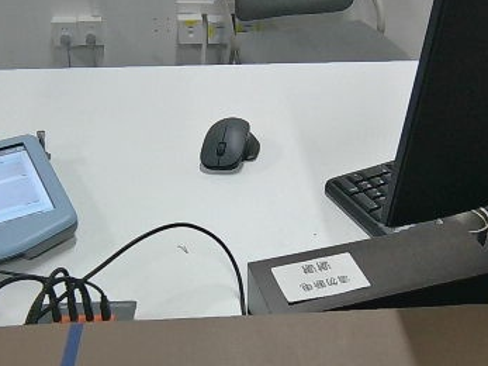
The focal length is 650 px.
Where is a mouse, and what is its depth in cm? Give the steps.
Position in the image: (229, 144)
Edge pixels: (199, 160), (250, 133)
Size in pixels = sqrt((250 - 199)^2 + (160 - 133)^2) = 58 px
Physical size: about 7.9 cm
Distance from the camera = focal length * physical size / size in pixels = 650 * 7.9 / 58 = 88.5 cm
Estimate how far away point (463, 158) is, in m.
0.516
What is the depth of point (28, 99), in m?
1.001
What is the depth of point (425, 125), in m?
0.476
